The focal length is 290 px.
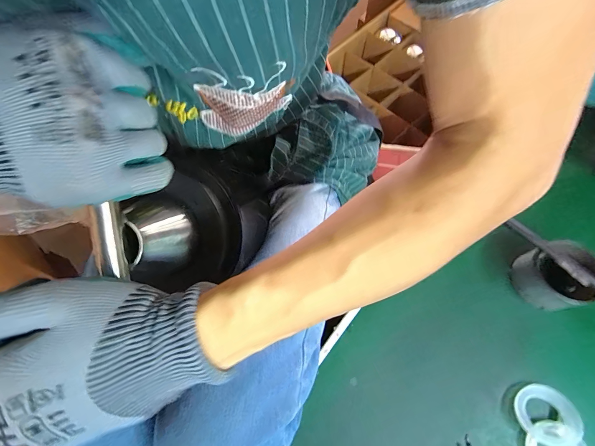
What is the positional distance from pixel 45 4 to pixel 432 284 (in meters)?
0.430

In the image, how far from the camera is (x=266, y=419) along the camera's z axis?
21.3 centimetres

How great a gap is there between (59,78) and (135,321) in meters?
0.123

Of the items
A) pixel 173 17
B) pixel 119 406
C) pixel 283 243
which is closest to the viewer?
pixel 173 17

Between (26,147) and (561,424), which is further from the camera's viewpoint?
(561,424)

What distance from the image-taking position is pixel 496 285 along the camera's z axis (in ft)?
1.249

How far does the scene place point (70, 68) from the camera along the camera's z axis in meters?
0.142

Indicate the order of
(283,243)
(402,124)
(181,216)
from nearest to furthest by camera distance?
(181,216) → (283,243) → (402,124)

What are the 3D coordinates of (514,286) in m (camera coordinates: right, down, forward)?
(0.287, 0.083, 0.377)

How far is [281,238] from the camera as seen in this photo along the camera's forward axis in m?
0.306

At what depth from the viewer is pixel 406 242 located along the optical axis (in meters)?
0.148

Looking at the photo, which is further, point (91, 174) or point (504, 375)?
point (504, 375)

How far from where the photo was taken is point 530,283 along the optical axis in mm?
348

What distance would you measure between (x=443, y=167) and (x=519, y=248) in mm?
351

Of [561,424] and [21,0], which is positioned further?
[561,424]

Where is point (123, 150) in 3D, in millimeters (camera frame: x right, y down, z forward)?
(-96, -40, 167)

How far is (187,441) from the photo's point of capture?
8.05 inches

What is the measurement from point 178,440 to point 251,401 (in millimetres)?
57

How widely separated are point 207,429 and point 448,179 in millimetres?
225

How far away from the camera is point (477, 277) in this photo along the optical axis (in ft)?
1.265

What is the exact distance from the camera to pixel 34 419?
143 mm

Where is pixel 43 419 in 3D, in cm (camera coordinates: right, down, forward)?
(-12.5, 9.7, 14.5)

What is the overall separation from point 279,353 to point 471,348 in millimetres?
262
